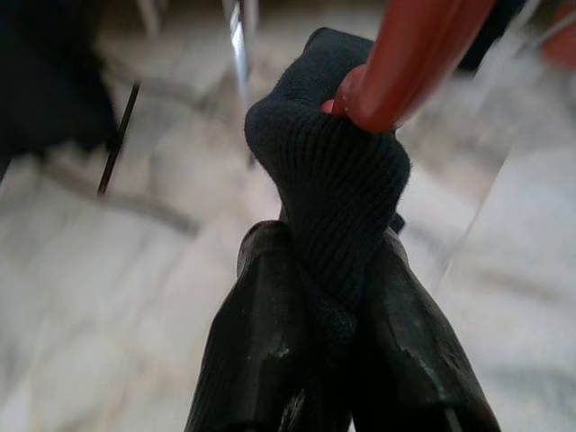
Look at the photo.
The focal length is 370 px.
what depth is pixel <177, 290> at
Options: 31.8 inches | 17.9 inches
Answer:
31.8 inches
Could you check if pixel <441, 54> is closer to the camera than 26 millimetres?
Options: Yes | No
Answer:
No
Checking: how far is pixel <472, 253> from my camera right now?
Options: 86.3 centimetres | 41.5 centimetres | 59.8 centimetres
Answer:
86.3 centimetres
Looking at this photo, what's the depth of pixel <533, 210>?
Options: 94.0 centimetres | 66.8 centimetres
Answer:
94.0 centimetres
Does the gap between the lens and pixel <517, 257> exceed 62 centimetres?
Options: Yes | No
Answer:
Yes
